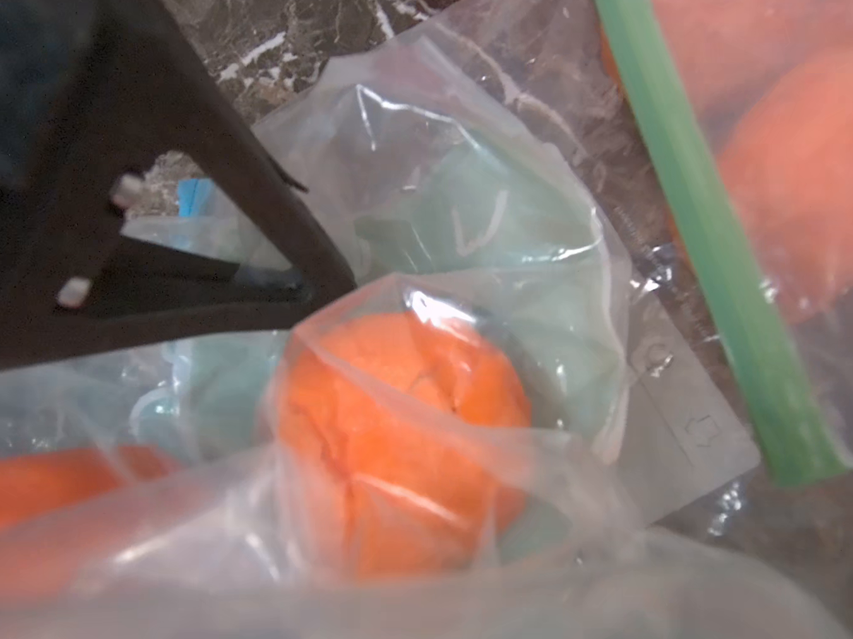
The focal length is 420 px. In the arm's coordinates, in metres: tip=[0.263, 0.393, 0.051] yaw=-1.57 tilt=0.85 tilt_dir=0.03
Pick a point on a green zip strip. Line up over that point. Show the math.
Green zip strip: at (805, 459)
Where the gripper would land: (447, 584)
Offset right in the picture ~ 0.072 m
Offset up in the picture ~ 0.025 m
Picture right, in the arm's axes = (cos(yaw), sin(yaw)) = (cos(-1.57), sin(-1.57)) = (0.001, -1.000)
Picture up, in the arm's axes = (-sin(yaw), cos(yaw)) = (1.000, 0.001)
Move = offset right * picture right + offset up * picture up = 0.072 * (0.001, -1.000) + 0.025 * (1.000, 0.001) = (0.025, -0.072) m
Target = tip + move = (0.263, 0.393) + (0.025, -0.072) = (0.288, 0.321) m
Length of the move = sqrt(0.025**2 + (-0.072)**2) = 0.076 m
Already lined up (within 0.02 m)? 0.076 >= 0.02, so no
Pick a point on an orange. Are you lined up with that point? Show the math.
Orange: at (830, 159)
Where the gripper would land: (447, 584)
Offset right in the picture ~ 0.087 m
Offset up in the picture ~ 0.085 m
Picture right, in the arm's axes = (cos(yaw), sin(yaw)) = (cos(-1.57), sin(-1.57)) = (0.001, -1.000)
Picture up, in the arm's axes = (-sin(yaw), cos(yaw)) = (1.000, 0.001)
Move = offset right * picture right + offset up * picture up = 0.087 * (0.001, -1.000) + 0.085 * (1.000, 0.001) = (0.085, -0.087) m
Target = tip + move = (0.263, 0.393) + (0.085, -0.087) = (0.348, 0.306) m
Length of the move = sqrt(0.085**2 + (-0.087)**2) = 0.122 m
Lined up (within 0.02 m)? 0.122 >= 0.02, so no
